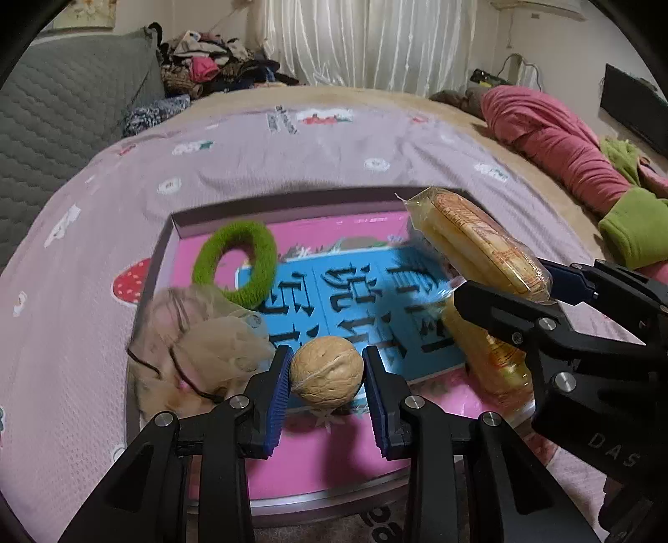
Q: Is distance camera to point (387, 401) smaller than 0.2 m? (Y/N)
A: Y
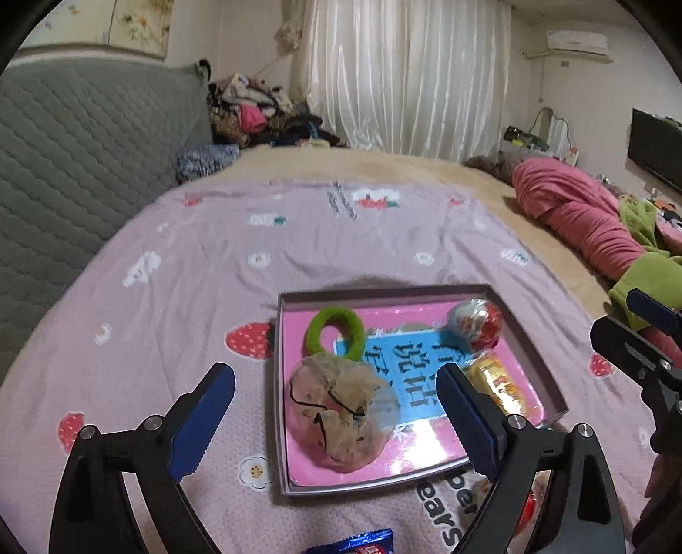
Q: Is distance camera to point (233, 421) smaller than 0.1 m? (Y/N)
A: N
